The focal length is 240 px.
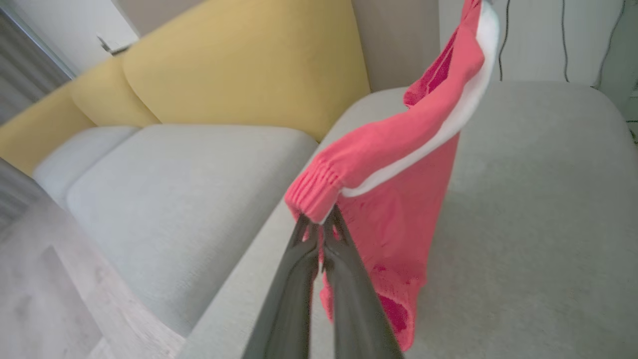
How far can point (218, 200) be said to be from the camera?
0.567 metres

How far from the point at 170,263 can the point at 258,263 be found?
23.8 centimetres

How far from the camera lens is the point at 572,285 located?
234mm

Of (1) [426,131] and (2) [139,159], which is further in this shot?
(2) [139,159]

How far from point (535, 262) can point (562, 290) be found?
3.3 centimetres

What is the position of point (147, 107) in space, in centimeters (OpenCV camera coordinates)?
(-91.7, -44.4, 127.7)

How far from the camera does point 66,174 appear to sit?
1213 millimetres

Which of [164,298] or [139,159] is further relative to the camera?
[139,159]

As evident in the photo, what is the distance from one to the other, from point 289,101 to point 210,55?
0.297 m

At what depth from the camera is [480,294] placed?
250 millimetres

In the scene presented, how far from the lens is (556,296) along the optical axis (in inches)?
9.12

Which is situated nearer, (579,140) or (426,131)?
(426,131)

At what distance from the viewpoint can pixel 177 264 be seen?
1.610 feet

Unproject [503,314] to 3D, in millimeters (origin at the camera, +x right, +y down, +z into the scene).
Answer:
(181, 122, 233)

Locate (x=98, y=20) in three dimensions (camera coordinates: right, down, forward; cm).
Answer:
(-131.8, -102.4, 137.3)

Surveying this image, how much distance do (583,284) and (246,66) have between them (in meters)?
0.810

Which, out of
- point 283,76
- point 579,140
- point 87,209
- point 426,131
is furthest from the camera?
point 87,209

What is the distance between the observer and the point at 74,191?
100.0cm

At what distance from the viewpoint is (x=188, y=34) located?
762 millimetres

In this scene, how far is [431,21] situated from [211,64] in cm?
72.3

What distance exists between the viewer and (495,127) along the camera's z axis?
1.315 feet

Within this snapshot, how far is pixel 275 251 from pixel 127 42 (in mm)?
1789

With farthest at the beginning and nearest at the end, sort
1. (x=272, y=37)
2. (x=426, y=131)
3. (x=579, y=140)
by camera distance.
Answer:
1. (x=272, y=37)
2. (x=579, y=140)
3. (x=426, y=131)
